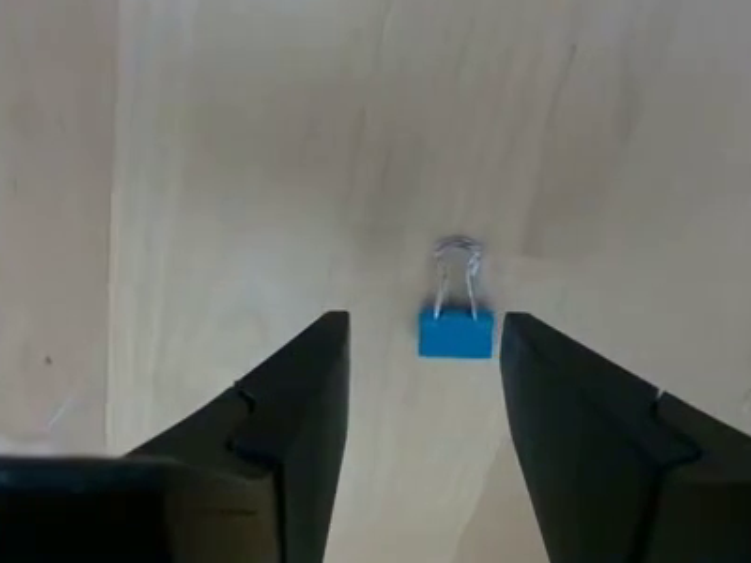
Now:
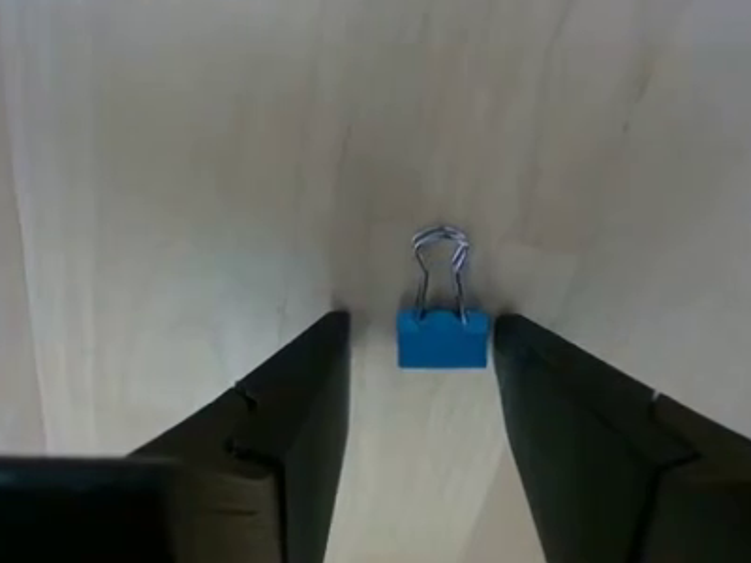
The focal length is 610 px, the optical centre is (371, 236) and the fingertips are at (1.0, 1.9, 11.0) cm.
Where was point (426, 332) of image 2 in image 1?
[443, 326]
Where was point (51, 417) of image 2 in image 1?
[114, 397]
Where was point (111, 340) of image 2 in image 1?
[176, 330]
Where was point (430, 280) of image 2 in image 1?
[448, 282]
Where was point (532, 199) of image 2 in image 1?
[535, 212]
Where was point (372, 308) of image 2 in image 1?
[396, 306]
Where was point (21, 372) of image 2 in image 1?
[95, 355]
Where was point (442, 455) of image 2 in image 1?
[450, 439]
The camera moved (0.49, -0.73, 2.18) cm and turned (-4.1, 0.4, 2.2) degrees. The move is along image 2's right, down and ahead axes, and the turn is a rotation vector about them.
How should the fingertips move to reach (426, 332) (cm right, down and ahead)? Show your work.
Match in image 1: (443, 326)
Lens distortion: small
With the camera's turn undone = (443, 326) rotated by (4.1, -0.4, -2.2) degrees = (441, 279)
Disparity in y = 279 - 332 = -53 px
Pixels from centre = 279 - 236 = 43 px
Depth = (focal length * move down - pixels from centre * move ahead) / disparity = (610 * (-0.73) - 43 * 2.18) / (-53) = (-445.3 - 93.74) / (-53) = -539.04 / (-53) = 10.2 cm
Right of the camera = (x - centre x) * depth / focal length = (426 - 371) * 10.2 / 610 = 0.9 cm
Down from the camera = (y - centre y) * depth / focal length = (332 - 236) * 10.2 / 610 = 1.6 cm
Offset = (right, down, depth) - fingertips = (0.9, 1.6, 10.2) - (1.0, 1.9, 11.0) = (-0.1, -0.3, -0.8) cm
Is that point where the fingertips would close? yes
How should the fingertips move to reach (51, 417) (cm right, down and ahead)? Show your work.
Match in image 1: (114, 397)
Lens distortion: small
With the camera's turn undone = (114, 397) rotated by (4.1, -0.4, -2.2) degrees = (119, 361)
Disparity in x = 119 - 51 = 68 px
Pixels from centre = 119 - 371 = -252 px
Depth = (focal length * move right - pixels from centre * move ahead) / disparity = (610 * 0.49 - (-252) * 2.18) / 68 = (298.9 - (-549.36)) / 68 = 848.26 / 68 = 12.5 cm
Right of the camera = (x - centre x) * depth / focal length = (51 - 371) * 12.5 / 610 = -6.6 cm
Down from the camera = (y - centre y) * depth / focal length = (417 - 236) * 12.5 / 610 = 3.7 cm
Offset = (right, down, depth) - fingertips = (-6.6, 3.7, 12.5) - (1.0, 1.9, 11.0) = (-7.6, 1.8, 1.5) cm
Is that point where the fingertips would close? no
